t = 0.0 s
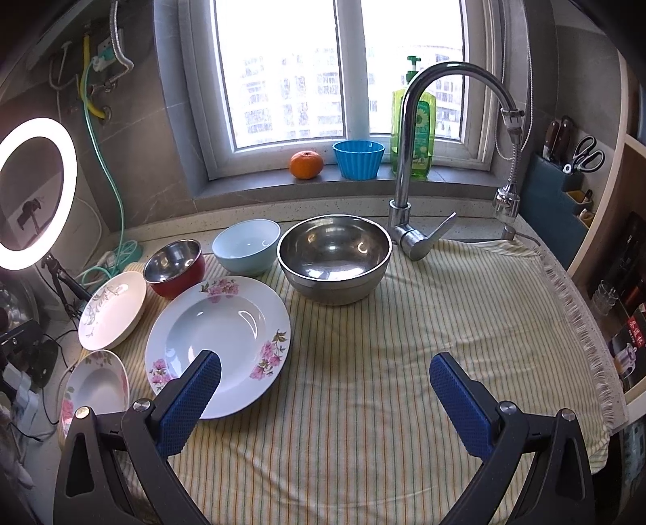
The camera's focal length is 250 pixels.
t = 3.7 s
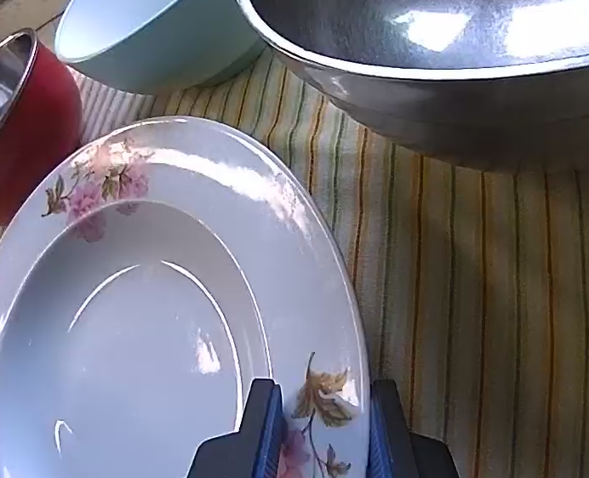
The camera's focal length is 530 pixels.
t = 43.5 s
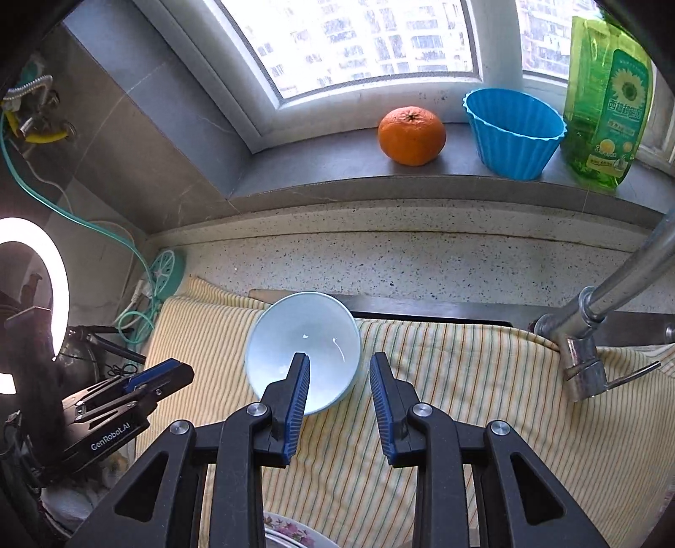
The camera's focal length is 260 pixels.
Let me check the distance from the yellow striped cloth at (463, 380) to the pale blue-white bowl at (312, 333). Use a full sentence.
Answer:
The direct distance between the yellow striped cloth at (463, 380) and the pale blue-white bowl at (312, 333) works out to 0.149 m.
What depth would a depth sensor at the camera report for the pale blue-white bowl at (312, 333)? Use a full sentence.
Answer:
The pale blue-white bowl at (312, 333) sits 0.245 m from the camera.
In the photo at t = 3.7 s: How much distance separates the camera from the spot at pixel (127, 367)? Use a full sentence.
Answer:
From the lens, the spot at pixel (127, 367) is about 0.183 m away.
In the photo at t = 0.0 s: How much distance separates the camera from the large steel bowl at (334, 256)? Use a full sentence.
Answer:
Along the camera's viewing axis, the large steel bowl at (334, 256) is 0.354 m out.
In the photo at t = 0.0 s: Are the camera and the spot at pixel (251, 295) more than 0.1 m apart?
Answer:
Yes
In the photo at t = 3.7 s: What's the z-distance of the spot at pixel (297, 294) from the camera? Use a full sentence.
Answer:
The scene depth at the spot at pixel (297, 294) is 0.136 m.
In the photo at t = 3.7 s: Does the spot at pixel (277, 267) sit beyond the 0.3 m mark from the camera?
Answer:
No
